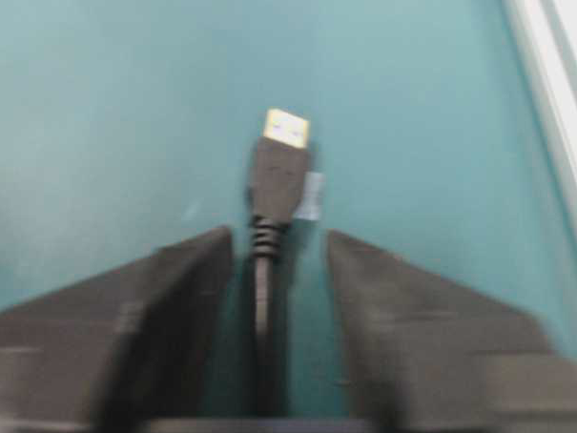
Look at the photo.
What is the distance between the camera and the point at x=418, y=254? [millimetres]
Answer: Approximately 162 mm.
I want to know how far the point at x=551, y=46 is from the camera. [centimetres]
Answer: It's about 18.8 cm away.
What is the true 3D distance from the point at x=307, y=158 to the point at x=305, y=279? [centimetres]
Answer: approx 3.2 cm
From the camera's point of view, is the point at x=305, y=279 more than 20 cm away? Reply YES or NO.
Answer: NO
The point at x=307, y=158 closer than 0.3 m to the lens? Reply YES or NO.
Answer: YES
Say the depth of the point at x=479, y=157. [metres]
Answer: I'd say 0.171 m.
